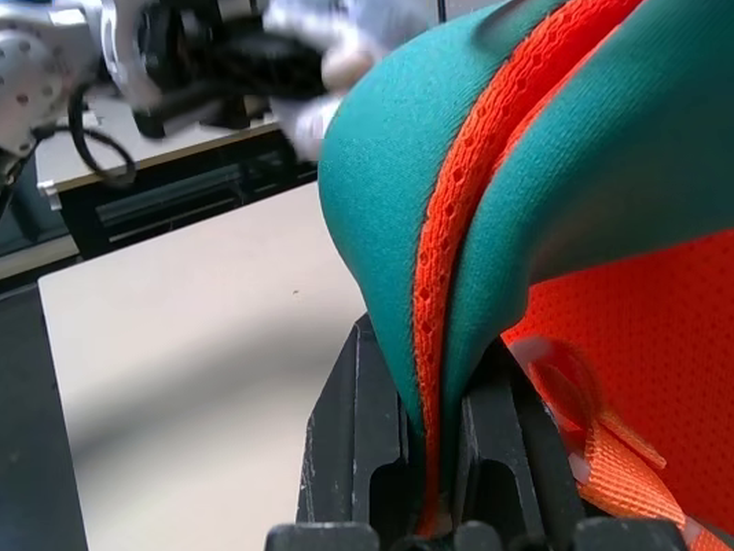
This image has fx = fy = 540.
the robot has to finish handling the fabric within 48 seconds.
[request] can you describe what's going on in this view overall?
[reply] a dark gripper is pinching a folded piece of teal fabric with bright orange mesh trim, and more orange mesh material fills the right side. behind it there's a pale flat surface, and a blurry white and black robot arm shows at the top left.
[request] Pixel (712, 35) and pixel (347, 318): which is further from the camera? Reply in plain English.
[reply] Pixel (347, 318) sits farther back.
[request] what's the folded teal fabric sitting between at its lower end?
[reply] it's between the two dark jaws of the gripper.
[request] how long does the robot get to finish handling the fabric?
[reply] it gets 48 seconds.
